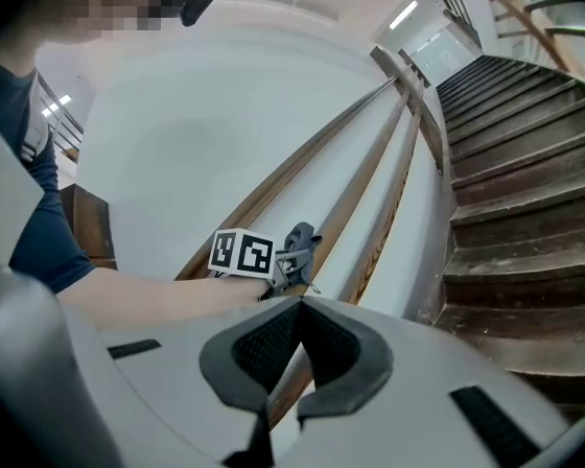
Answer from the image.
Query: What depth would a depth sensor at the camera report for the handrail @ column 360, row 184? Tell me briefly.
Result: 0.458 m or so.
Query: What's the camera's distance to the point @ column 299, row 240? Tell me briefly.
Result: 0.358 m.
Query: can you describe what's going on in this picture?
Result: it's a wide-angle view of a stairwell, with dark worn steps on the right and long wooden rails running along a pale wall. a person in a dark blue top reaches in from the left, with a white cube of black and white markers by their wrist. a gripper with dark fingertips fills the bottom of the view.
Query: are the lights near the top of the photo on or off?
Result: they look switched on.
Query: Camera-to-surface at column 329, row 109 range? Answer in a sentence.
Result: I'd estimate 0.577 m.
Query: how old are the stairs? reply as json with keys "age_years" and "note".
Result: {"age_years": null, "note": "can't tell the age of the stairs from a photo"}
